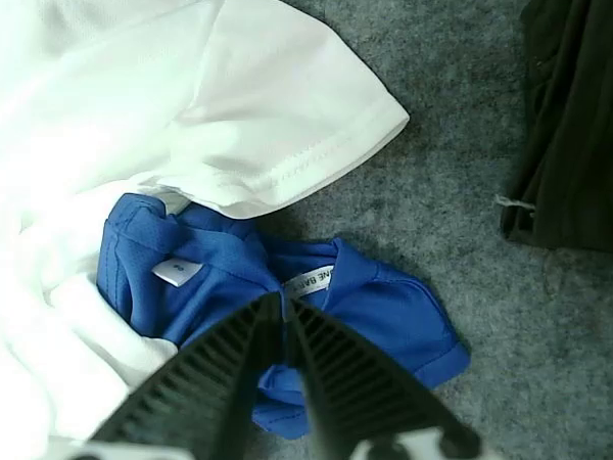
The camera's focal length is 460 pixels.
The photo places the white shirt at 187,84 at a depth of 0.205 m.
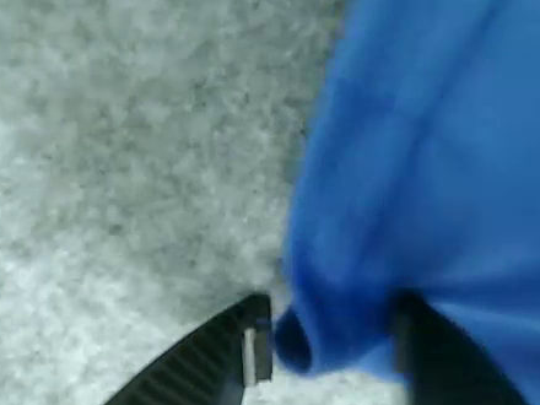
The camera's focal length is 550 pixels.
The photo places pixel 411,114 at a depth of 0.096 m.
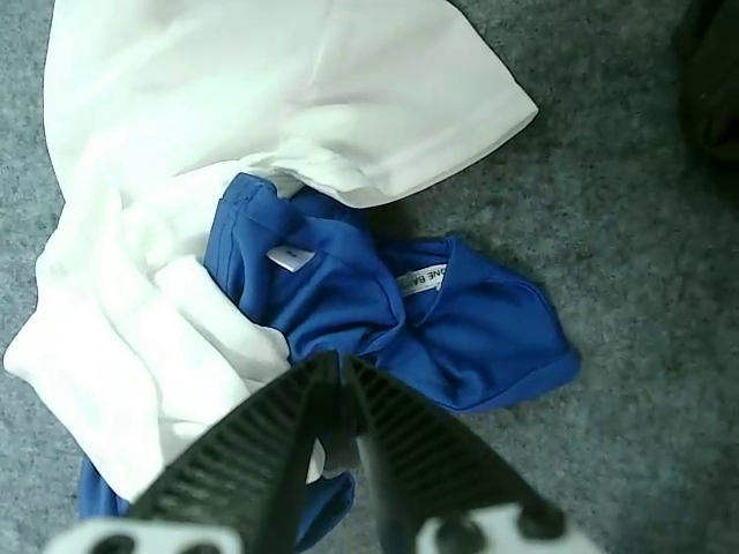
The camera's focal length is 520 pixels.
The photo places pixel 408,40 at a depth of 0.219 m.
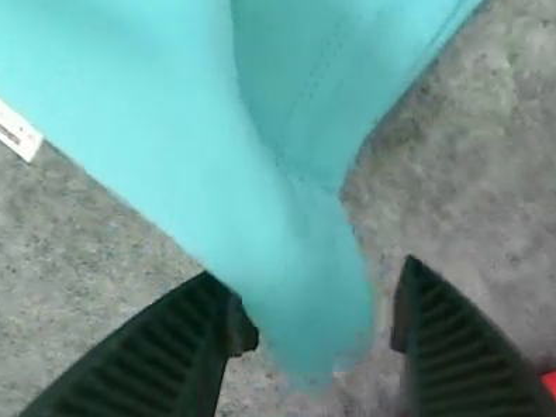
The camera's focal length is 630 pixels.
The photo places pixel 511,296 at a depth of 0.181 m.
